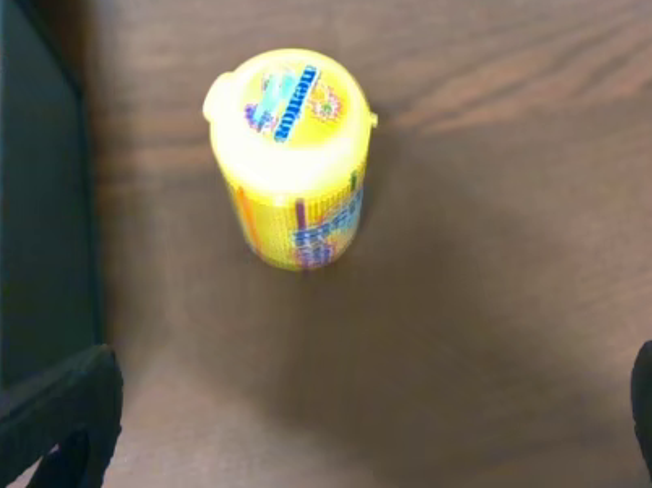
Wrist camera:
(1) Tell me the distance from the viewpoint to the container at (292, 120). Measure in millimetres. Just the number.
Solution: 176
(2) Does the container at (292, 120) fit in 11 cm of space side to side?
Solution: yes
